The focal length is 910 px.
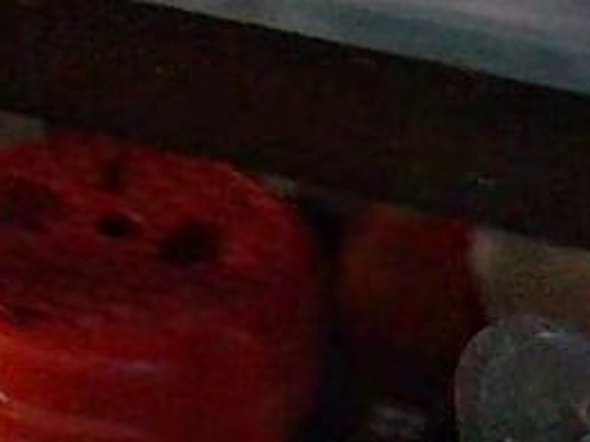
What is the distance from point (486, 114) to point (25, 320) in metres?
0.285

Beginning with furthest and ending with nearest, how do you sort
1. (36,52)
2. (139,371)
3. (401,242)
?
(401,242) → (139,371) → (36,52)

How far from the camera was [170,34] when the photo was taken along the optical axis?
0.373 meters

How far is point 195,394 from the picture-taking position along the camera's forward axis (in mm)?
512

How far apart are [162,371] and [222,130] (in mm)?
175

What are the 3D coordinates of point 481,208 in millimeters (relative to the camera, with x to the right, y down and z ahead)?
(77, -4, 401)

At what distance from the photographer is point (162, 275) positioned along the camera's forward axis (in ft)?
1.831

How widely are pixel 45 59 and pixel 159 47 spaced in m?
0.052

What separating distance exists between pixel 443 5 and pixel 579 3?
55 millimetres

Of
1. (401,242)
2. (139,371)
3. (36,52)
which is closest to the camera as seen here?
(36,52)

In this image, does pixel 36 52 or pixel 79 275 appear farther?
pixel 79 275

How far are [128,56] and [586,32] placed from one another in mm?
174

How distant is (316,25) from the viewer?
1.095ft

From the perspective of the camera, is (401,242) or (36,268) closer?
(36,268)

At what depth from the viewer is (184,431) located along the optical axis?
52.0 cm

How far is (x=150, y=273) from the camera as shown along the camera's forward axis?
0.559 metres

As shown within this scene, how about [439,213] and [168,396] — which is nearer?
[439,213]

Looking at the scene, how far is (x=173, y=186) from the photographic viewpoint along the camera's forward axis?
0.661 meters

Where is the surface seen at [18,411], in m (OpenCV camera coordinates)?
(-0.164, 0.113, 0.519)

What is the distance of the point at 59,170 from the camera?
0.649 meters

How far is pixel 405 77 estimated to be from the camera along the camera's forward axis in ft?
1.225

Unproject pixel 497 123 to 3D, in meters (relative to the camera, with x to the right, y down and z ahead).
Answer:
(0.078, -0.037, 0.379)

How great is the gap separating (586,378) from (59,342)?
0.456m
